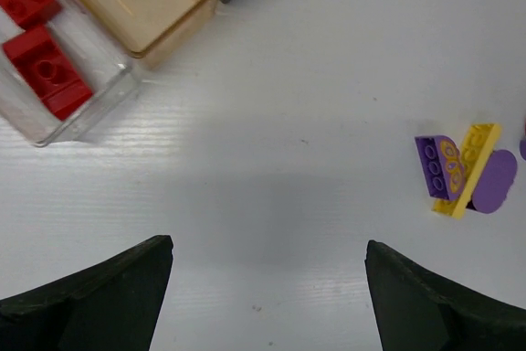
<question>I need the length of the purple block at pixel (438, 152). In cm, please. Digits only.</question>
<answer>6.2</answer>
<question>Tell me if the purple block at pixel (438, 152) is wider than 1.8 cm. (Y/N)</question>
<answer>Y</answer>
